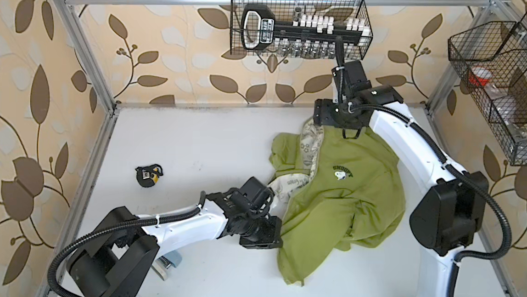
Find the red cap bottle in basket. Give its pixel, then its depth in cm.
(480, 77), 82.2 cm
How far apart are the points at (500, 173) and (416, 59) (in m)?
0.43
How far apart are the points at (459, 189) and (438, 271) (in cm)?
14.7
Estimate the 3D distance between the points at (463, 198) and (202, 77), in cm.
86.2
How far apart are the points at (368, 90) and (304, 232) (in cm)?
39.3
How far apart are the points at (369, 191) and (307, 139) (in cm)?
27.9
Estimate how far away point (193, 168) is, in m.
1.06
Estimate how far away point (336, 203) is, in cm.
90.5
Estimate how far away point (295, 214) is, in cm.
89.7
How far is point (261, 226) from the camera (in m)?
0.76
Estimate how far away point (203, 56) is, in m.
1.10
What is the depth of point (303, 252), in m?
0.86
